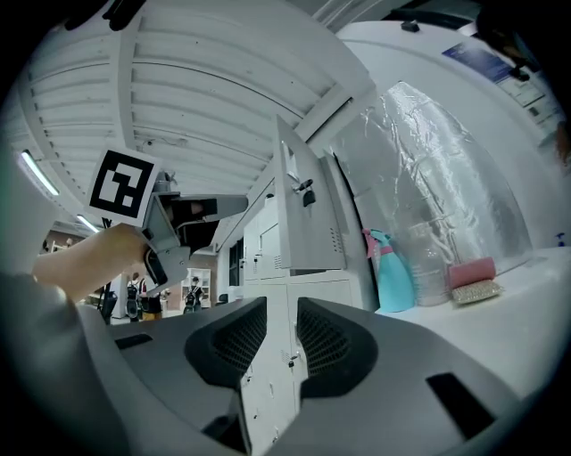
Operator: I'm trying to tell which is farther from the camera, the spot at (329,336) or the spot at (327,247).
Robot: The spot at (327,247).
Operator: I'm trying to tell which is farther from the camera, the spot at (352,298) or the spot at (382,297).
Robot: The spot at (352,298).
Operator: I'm trying to tell which is farther from the camera, the spot at (292,326) or the spot at (216,296).
Robot: The spot at (216,296).
Operator: From the camera, how far is the spot at (272,235)? Round it.
Robot: ~71 centimetres.
Operator: How far do you reckon the spot at (352,298) is from the spot at (292,326)? Round it.
Robot: ~30 centimetres.
